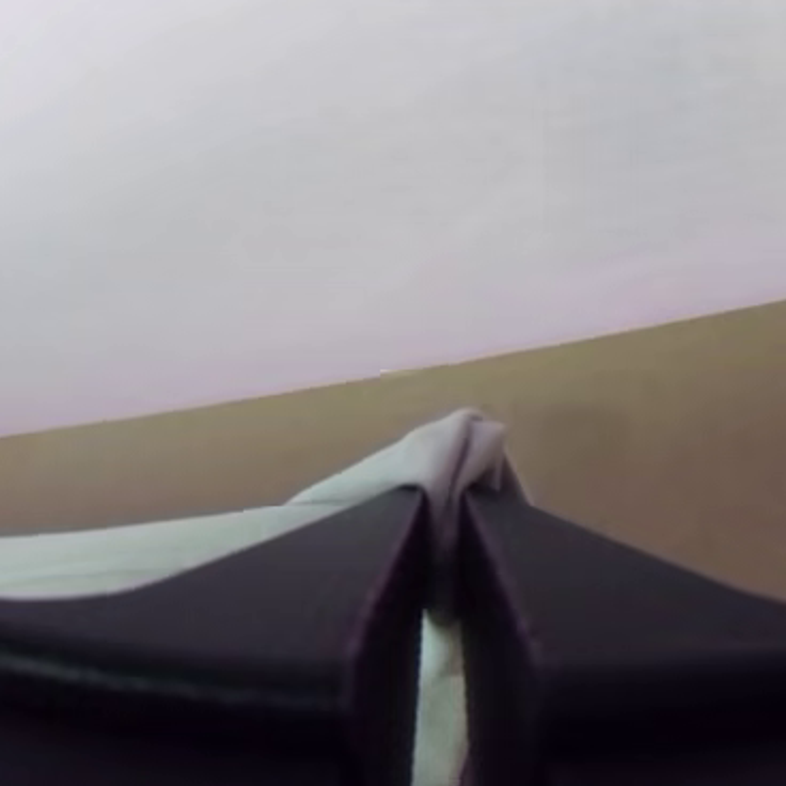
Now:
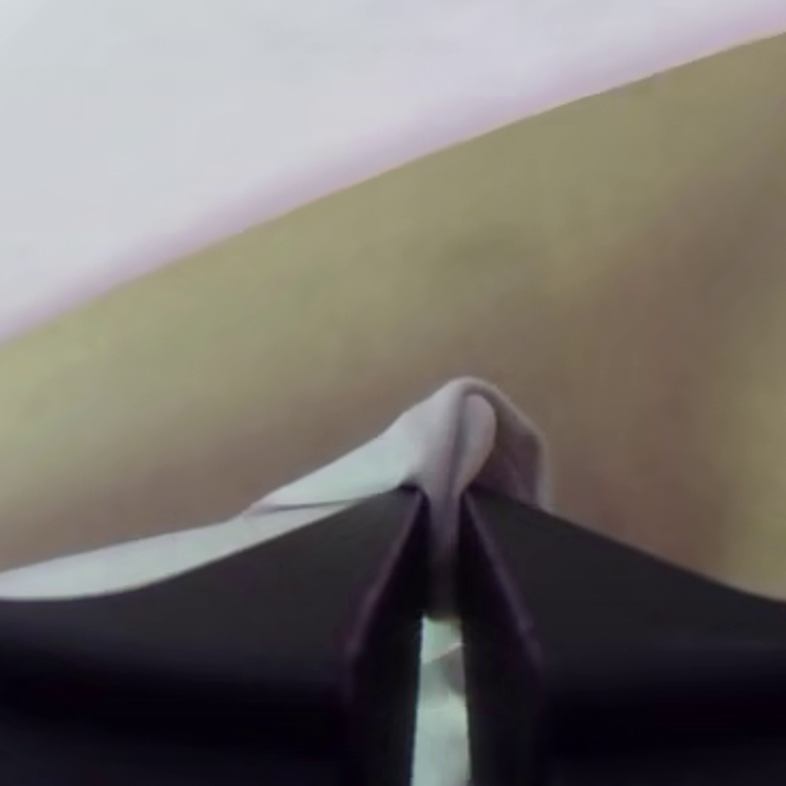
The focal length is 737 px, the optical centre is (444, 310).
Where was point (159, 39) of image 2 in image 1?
[344, 196]
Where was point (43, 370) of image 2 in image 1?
[151, 448]
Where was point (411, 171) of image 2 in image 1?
[521, 354]
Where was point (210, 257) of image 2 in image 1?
[333, 390]
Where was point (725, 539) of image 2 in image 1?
hidden
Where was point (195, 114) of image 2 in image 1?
[353, 268]
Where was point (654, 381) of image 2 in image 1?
[693, 532]
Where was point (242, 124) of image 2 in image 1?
[388, 288]
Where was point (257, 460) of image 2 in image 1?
hidden
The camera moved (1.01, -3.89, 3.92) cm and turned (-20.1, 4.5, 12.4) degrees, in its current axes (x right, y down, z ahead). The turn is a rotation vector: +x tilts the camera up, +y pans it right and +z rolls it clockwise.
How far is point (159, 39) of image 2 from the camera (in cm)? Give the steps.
In image 1: (344, 196)
Lens distortion: too large to triangulate
Depth by eye ~ 19.7 cm
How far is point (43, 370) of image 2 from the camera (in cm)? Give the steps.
In image 1: (151, 448)
Lens distortion: too large to triangulate
Depth by eye ~ 25.7 cm
